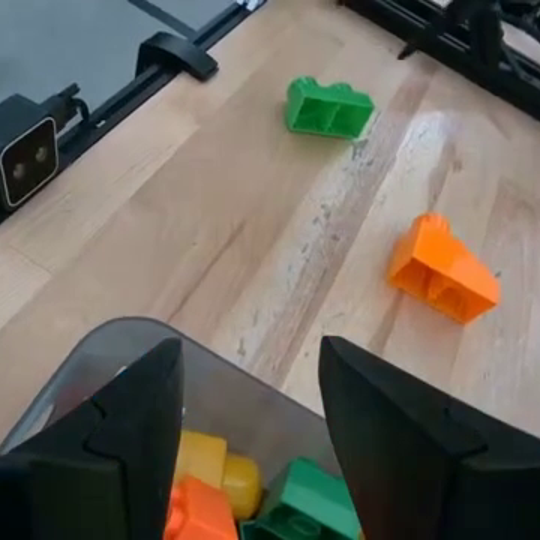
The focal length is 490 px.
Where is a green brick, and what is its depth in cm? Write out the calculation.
Location: (329, 111)
Edges: (288, 102), (371, 114)
Size in the image = sqrt((371 - 288)**2 + (114 - 102)**2) = 84 px
Actual size ~ 6.8 cm
Depth = focal length * actual size / size in the image = 490 * 6.8 / 84 = 39.7 cm
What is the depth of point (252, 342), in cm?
28.3
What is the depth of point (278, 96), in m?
0.41
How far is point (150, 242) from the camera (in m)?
0.30
